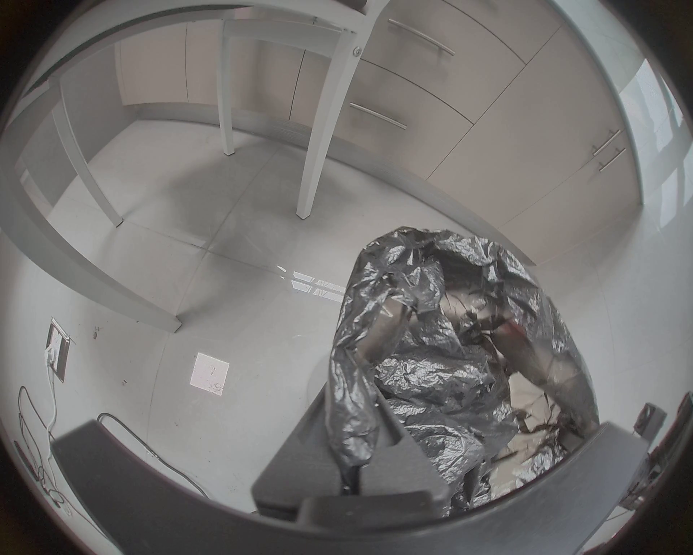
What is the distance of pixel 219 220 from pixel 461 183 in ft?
2.29

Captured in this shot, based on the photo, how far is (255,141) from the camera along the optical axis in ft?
1.66

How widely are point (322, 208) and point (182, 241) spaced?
356 millimetres

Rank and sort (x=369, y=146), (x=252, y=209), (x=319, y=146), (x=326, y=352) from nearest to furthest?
(x=319, y=146) → (x=326, y=352) → (x=252, y=209) → (x=369, y=146)

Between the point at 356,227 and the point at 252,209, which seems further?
the point at 356,227

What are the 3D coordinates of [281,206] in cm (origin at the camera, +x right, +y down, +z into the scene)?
(-16.5, -18.1, 44.4)

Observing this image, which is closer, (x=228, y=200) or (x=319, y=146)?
(x=319, y=146)

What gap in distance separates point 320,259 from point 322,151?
227 mm

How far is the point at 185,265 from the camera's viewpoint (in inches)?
12.32

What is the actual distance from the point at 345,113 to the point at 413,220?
39.1cm

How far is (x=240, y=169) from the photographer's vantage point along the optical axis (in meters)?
0.45

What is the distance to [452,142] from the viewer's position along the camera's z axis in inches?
15.74

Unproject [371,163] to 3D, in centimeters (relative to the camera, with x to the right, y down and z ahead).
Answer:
(8.7, -39.6, 58.5)

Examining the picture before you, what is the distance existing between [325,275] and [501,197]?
25.22 inches

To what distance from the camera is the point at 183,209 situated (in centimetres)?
34.8

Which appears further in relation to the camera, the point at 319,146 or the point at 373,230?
the point at 373,230

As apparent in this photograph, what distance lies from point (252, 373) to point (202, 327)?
12.6 cm

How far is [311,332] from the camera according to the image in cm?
35.9

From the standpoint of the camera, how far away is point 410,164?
0.50 metres

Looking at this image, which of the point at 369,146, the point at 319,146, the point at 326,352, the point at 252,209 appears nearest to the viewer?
the point at 319,146

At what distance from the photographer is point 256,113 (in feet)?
1.48

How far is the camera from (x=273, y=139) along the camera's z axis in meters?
0.53

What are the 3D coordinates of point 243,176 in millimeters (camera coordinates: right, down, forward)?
(-288, -284, 440)
